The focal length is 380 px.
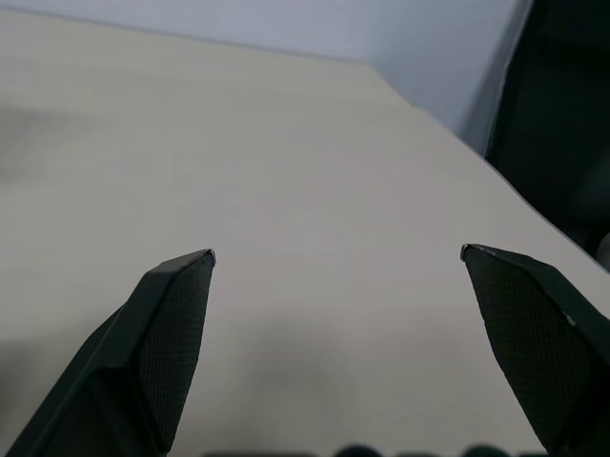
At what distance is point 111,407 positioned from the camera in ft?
0.197

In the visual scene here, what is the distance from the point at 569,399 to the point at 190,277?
7.7cm

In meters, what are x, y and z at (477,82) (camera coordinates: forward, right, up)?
(0.785, 0.375, 0.309)

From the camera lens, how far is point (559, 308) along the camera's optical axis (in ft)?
0.220

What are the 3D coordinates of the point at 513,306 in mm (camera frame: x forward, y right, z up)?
(81, 46, -17)

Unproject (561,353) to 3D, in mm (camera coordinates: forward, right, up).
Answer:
(67, 47, -23)

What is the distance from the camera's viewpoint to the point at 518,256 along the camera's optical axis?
0.276 feet

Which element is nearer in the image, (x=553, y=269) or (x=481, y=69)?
(x=553, y=269)

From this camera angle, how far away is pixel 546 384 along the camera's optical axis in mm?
71

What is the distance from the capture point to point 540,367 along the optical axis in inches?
2.85

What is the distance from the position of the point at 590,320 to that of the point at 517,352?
19 mm

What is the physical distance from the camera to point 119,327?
64 mm

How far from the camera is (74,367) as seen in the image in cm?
6.0

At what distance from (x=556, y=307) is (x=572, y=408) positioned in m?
0.017

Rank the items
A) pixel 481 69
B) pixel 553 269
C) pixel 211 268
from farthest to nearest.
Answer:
pixel 481 69
pixel 211 268
pixel 553 269

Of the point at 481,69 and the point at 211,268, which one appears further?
the point at 481,69

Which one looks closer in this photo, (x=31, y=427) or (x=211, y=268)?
(x=31, y=427)

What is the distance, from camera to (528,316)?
0.076 metres

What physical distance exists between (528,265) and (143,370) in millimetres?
77

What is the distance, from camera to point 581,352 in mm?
62

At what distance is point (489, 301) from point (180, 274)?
7.3 cm

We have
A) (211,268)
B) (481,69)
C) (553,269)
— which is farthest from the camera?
(481,69)
